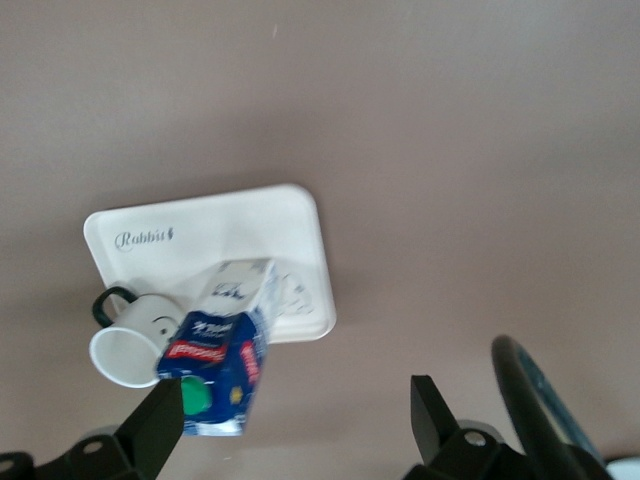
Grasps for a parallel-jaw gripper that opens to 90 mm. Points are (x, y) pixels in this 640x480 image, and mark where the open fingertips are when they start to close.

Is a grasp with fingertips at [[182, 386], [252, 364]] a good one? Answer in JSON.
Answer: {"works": true}

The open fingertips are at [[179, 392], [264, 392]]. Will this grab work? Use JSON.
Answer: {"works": true}

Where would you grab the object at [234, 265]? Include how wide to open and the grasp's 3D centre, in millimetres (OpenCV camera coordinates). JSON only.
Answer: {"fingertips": [[180, 387], [262, 387]], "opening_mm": 76, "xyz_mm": [-91, 130, 344]}

